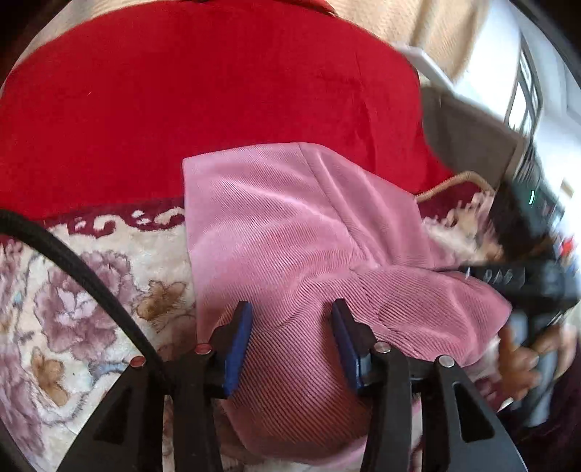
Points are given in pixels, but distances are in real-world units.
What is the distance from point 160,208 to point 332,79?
0.44 m

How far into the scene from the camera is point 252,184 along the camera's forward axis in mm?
186

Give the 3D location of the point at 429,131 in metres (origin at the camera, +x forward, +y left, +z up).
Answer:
(0.606, -0.504, 0.429)

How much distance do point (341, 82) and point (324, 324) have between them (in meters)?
0.51

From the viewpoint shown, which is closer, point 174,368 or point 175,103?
point 174,368

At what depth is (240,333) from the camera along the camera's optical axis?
91 millimetres

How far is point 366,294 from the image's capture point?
5.26 inches

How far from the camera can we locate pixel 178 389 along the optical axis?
0.178 feet

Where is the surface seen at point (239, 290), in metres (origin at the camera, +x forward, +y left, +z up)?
(0.135, 0.031, -0.025)

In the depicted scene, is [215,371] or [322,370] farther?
[322,370]

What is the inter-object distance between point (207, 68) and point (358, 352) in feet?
1.56

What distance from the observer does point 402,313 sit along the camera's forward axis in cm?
11.8

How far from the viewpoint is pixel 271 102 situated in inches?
13.84

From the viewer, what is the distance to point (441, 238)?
0.39 meters

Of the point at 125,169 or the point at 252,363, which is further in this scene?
the point at 125,169

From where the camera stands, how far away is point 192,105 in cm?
30.6

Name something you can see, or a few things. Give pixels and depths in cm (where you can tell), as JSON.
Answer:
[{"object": "pink corduroy garment", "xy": [283, 232], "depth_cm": 16.1}, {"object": "black cable", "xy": [73, 261]}, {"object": "floral plush blanket", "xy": [66, 312]}, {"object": "window", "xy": [527, 91]}]

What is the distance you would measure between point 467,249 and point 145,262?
586 mm
